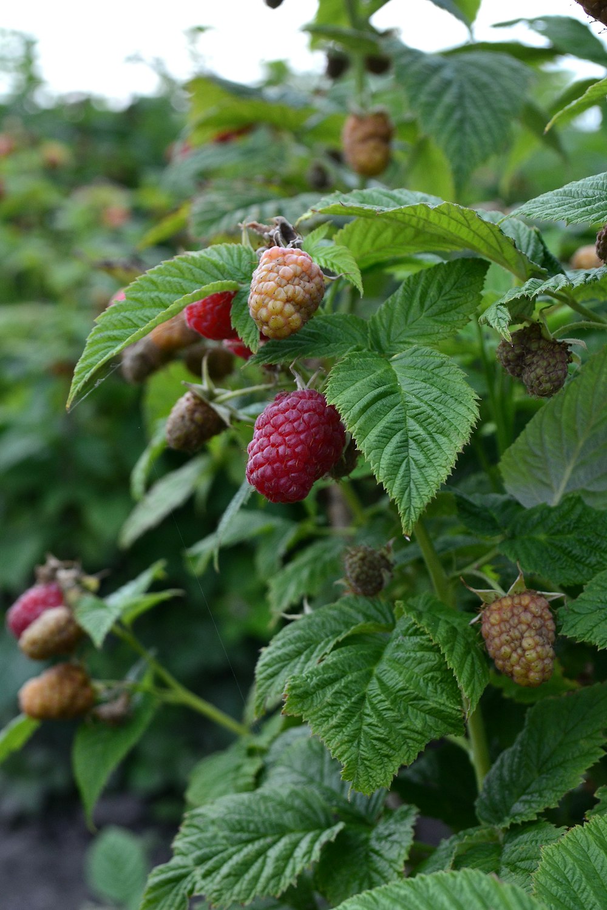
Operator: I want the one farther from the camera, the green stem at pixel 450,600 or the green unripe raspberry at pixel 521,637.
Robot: green stem
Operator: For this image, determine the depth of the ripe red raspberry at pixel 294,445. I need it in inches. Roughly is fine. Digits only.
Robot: 10
